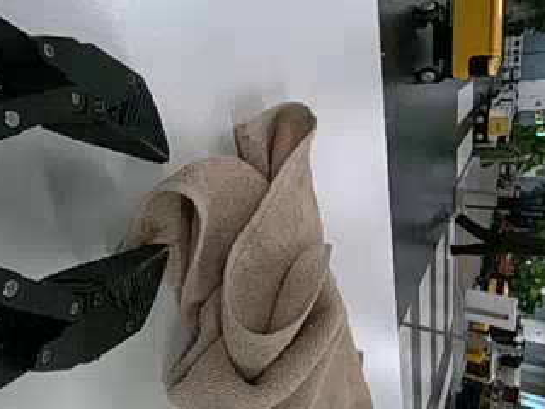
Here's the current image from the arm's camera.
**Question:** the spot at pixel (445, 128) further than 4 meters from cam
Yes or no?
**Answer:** Yes

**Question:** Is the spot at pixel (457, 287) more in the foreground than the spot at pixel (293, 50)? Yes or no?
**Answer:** No

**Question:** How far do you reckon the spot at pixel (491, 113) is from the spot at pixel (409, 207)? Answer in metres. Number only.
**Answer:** 5.16

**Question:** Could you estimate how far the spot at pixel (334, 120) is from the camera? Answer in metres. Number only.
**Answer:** 0.43

